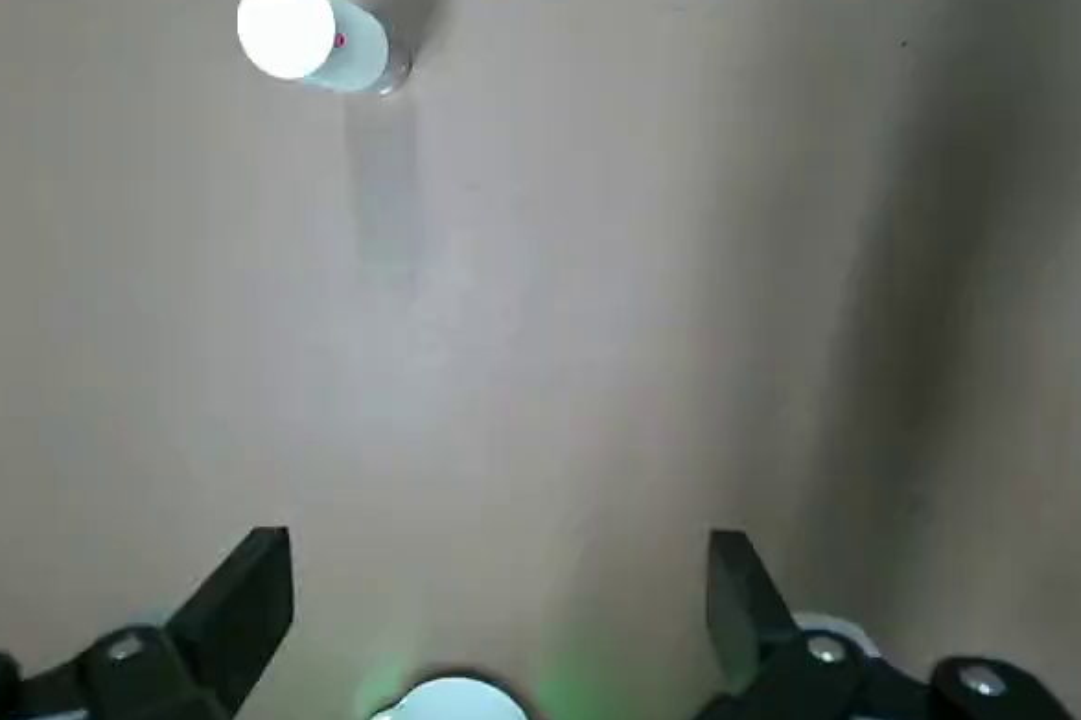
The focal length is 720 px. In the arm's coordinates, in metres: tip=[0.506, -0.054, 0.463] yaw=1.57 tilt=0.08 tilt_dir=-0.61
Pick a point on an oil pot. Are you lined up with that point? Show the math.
Oil pot: pixel (312, 35)
Spot straight below the gripper: (568, 262)
Error right in the image ≈ -0.145 m
Error up in the image ≈ 0.157 m
Image right, in the arm's axes = (cos(yaw), sin(yaw)) = (cos(1.57), sin(1.57)) = (0.001, 1.000)
Image up, in the arm's axes = (-sin(yaw), cos(yaw)) = (-1.000, 0.001)
Move = error right × image right + error up × image up = -0.145 × (0.001, 1.000) + 0.157 × (-1.000, 0.001) = (-0.157, -0.145) m
Goal = tip + move = (0.506, -0.054) + (-0.157, -0.145) = (0.349, -0.199) m
Distance to move = √((-0.157)² + (-0.145)²) = 0.214 m
Lined up (within 0.02 m)? 0.214 ≥ 0.02, so no
